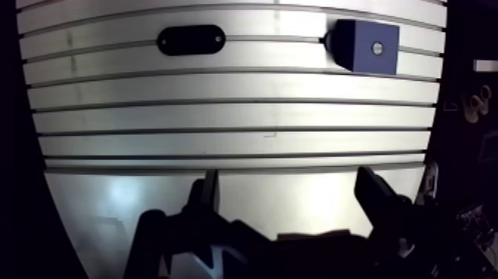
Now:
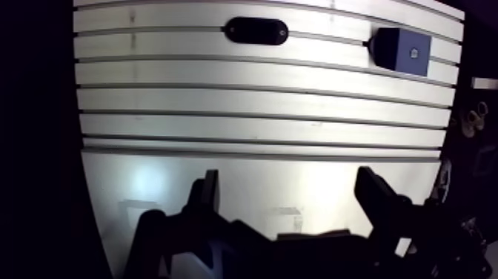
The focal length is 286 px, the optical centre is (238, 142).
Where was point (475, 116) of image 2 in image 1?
[478, 100]
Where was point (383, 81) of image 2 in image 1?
[348, 82]
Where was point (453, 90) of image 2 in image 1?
[437, 85]
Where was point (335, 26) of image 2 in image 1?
[281, 23]
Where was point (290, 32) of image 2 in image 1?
[228, 36]
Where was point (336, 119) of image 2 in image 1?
[294, 128]
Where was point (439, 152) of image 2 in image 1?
[423, 155]
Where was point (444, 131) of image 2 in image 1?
[428, 132]
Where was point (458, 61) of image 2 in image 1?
[442, 50]
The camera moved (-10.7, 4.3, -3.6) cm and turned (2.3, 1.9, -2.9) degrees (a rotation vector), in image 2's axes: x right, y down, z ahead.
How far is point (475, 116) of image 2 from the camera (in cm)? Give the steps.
Match in image 1: (478, 100)
Lens distortion: too large to triangulate
Estimated depth ≈ 141.3 cm
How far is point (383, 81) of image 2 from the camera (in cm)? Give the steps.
Match in image 1: (348, 82)
Lens distortion: too large to triangulate
Estimated depth ≈ 48.8 cm
